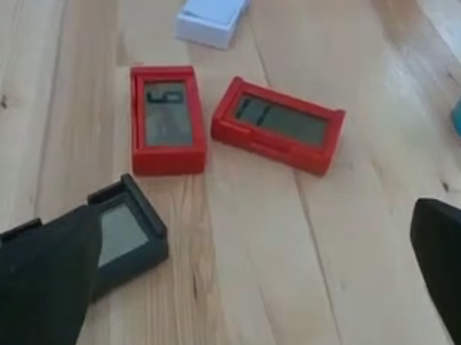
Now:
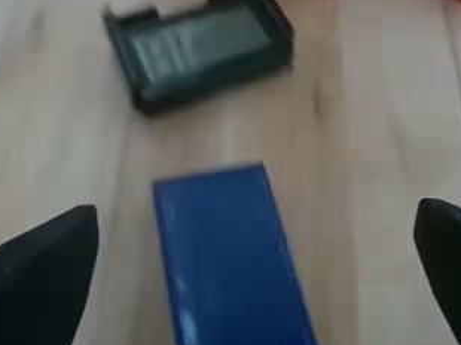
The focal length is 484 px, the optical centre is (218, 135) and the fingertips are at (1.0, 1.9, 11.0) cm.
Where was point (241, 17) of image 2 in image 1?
[119, 217]
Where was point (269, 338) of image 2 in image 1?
out of view
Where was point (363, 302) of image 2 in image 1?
out of view
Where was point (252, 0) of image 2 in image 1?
[128, 201]
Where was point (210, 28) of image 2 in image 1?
[91, 233]
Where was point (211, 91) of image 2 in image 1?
[100, 293]
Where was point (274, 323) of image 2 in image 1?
out of view
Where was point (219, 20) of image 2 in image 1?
[99, 223]
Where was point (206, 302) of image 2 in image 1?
out of view
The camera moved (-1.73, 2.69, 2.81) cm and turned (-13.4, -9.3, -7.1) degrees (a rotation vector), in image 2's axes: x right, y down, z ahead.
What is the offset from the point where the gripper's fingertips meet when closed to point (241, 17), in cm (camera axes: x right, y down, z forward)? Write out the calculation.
In image 1: (119, 217)
Lens distortion: small
Corrected for the turn = (119, 217) rotated by (13.4, 9.3, 7.1) degrees = (197, 95)
Disparity in y = 95 - 17 = 78 px
Pixels from centre = 95 - 135 = -40 px
Depth = (focal length × move down - pixels from centre × move ahead) / disparity = (484 × 2.69 - (-40) × 2.81) / 78 = (1301.96 - (-112.4)) / 78 = 1414.36 / 78 = 18.1 cm
Right of the camera = (x - centre x) × depth / focal length = (241 - 218) × 18.1 / 484 = 0.9 cm
Down from the camera = (y - centre y) × depth / focal length = (17 - 135) × 18.1 / 484 = -4.4 cm
Offset = (right, down, depth) - fingertips = (0.9, -4.4, 18.1) - (1.0, 1.9, 11.0) = (-0.1, -6.3, 7.1) cm
Between the fingers? no
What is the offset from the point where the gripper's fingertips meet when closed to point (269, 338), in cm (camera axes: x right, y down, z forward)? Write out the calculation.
In image 1: out of view, so can't triangulate
Depth by eye ≈ 9.7 cm
Right of the camera = (x - centre x) × depth / focal length = (269 - 218) × 9.7 / 484 = 1.0 cm
Down from the camera = (y - centre y) × depth / focal length = (338 - 135) × 9.7 / 484 = 4.1 cm
Offset = (right, down, depth) - fingertips = (1.0, 4.1, 9.7) - (1.0, 1.9, 11.0) = (0.0, 2.2, -1.3) cm
Between the fingers? maybe
